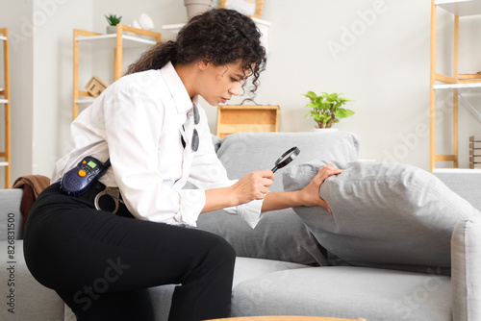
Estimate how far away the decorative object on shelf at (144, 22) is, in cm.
398.4
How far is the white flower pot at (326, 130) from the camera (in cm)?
322.3
